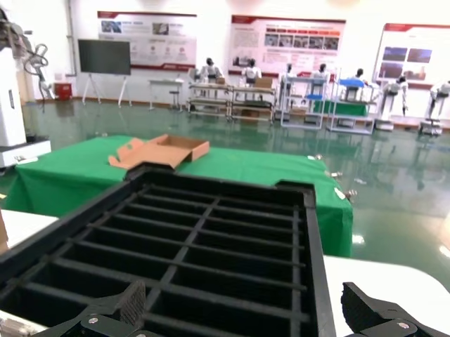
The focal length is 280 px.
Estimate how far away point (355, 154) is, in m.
3.84
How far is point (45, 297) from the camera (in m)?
0.27
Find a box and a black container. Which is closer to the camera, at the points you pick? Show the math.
Box: at (169, 150), depth ≈ 121.3 cm
Black container: at (226, 253), depth ≈ 33.9 cm
Depths: 33.9 < 121.3
Answer: black container
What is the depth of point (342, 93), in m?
4.97
